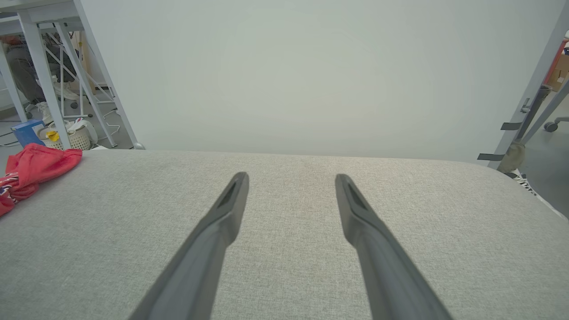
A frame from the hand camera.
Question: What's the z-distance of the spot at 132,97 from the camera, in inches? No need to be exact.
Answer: 27 in.

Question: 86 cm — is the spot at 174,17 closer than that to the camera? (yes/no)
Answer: Yes.

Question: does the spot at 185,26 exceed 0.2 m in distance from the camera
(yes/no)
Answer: Yes.

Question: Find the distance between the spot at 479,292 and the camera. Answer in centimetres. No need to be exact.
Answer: 20 cm.

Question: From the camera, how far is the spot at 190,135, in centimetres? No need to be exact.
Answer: 72 cm.

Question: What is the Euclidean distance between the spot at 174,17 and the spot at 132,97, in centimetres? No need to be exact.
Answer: 30 cm.

